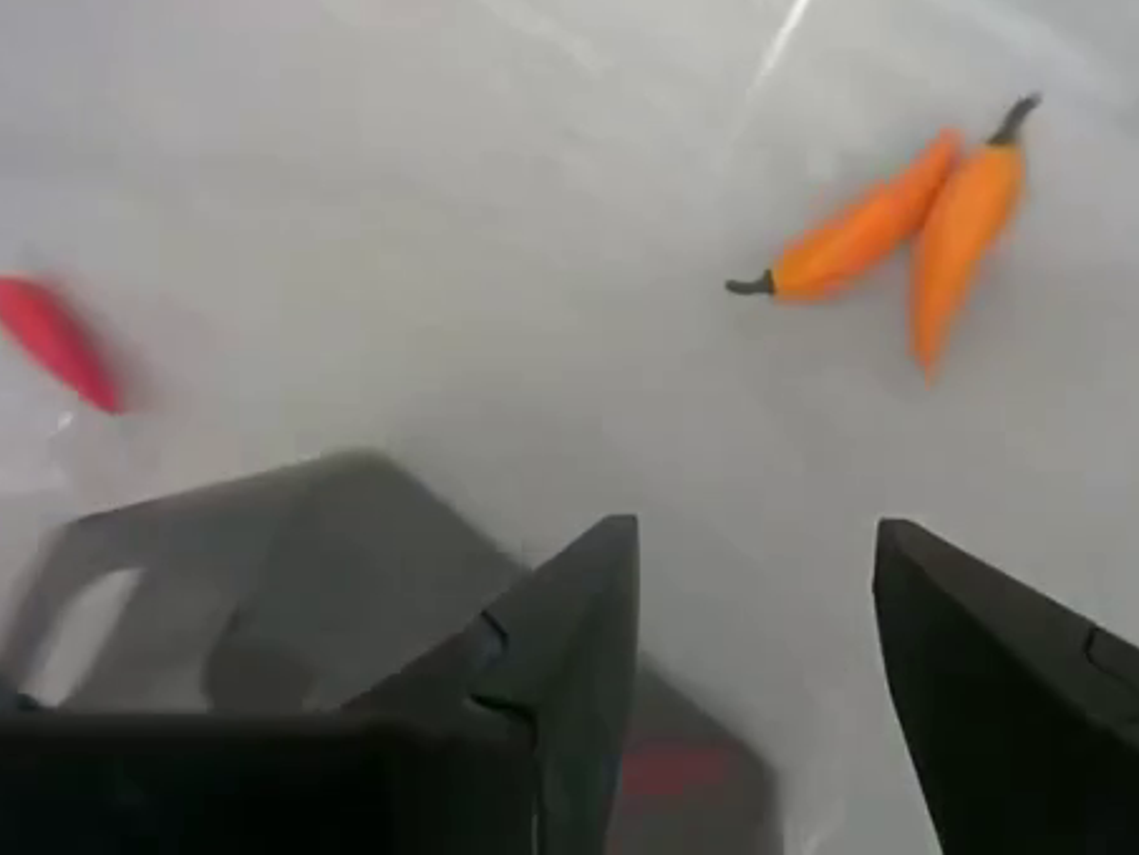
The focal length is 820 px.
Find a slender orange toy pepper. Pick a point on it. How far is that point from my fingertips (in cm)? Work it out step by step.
Where the fingertips would meet: at (769, 546), depth ≈ 10.9 cm
Slender orange toy pepper: at (842, 248), depth ≈ 19.5 cm
Ahead = object depth - fingertip depth = 19.5 - 10.9 = 8.6 cm
Right of the fingertips ≈ 2.6 cm
Down from the fingertips ≈ -5.6 cm
Straight-line distance = √(ahead² + right² + down²) = √(8.6² + 2.6² + (-5.6)²) = 10.6 cm
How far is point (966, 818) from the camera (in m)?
0.080
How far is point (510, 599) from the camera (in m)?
0.078
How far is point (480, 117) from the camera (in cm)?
21.7
